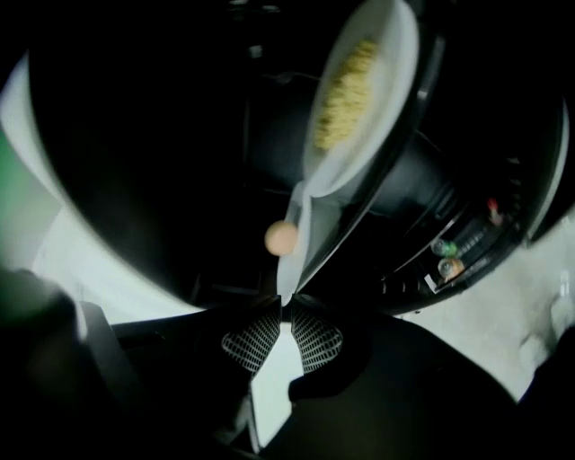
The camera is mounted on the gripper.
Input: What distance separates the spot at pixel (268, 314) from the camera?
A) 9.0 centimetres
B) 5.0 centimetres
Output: A
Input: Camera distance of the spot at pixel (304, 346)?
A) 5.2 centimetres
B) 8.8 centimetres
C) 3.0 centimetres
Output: B
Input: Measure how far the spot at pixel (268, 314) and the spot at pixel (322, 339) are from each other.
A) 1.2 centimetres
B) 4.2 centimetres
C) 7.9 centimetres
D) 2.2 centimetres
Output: B
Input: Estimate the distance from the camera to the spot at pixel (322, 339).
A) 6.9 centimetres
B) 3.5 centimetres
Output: A
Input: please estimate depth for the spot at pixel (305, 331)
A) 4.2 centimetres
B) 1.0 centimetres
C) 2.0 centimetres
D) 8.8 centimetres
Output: D
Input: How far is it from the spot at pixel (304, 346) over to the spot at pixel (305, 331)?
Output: 1.6 centimetres
